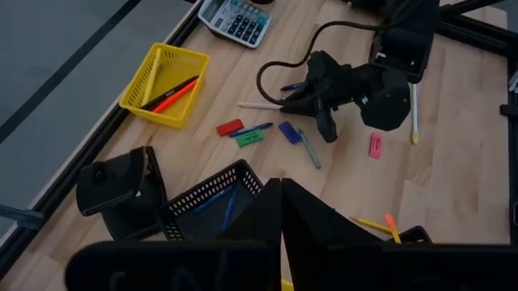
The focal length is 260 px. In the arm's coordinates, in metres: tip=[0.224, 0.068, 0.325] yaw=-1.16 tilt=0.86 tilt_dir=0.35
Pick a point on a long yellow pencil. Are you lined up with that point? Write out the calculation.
Long yellow pencil: at (389, 219)
Spot straight below the gripper: (253, 265)
Gap right in the picture ≈ 0.202 m
Gap up in the picture ≈ 0.058 m
Picture right, in the arm's axes = (cos(yaw), sin(yaw)) = (cos(-1.16), sin(-1.16)) = (0.399, -0.917)
Picture up, in the arm's axes = (-sin(yaw), cos(yaw)) = (0.917, 0.399)
Move = gap right × picture right + gap up × picture up = 0.202 × (0.399, -0.917) + 0.058 × (0.917, 0.399) = (0.134, -0.162) m
Goal = tip + move = (0.224, 0.068) + (0.134, -0.162) = (0.358, -0.094) m
Length of the move = √(0.134² + (-0.162)²) = 0.210 m
Lined up (within 0.02 m)? 0.210 ≥ 0.02, so no
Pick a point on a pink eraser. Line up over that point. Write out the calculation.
Pink eraser: at (375, 150)
Spot straight below the gripper: (253, 265)
Gap right in the picture ≈ 0.232 m
Gap up in the picture ≈ 0.202 m
Picture right, in the arm's axes = (cos(yaw), sin(yaw)) = (cos(-1.16), sin(-1.16)) = (0.399, -0.917)
Picture up, in the arm's axes = (-sin(yaw), cos(yaw)) = (0.917, 0.399)
Move = gap right × picture right + gap up × picture up = 0.232 × (0.399, -0.917) + 0.202 × (0.917, 0.399) = (0.278, -0.132) m
Goal = tip + move = (0.224, 0.068) + (0.278, -0.132) = (0.502, -0.064) m
Length of the move = √(0.278² + (-0.132)²) = 0.308 m
Lined up before the move (within 0.02 m)? 0.308 ≥ 0.02, so no
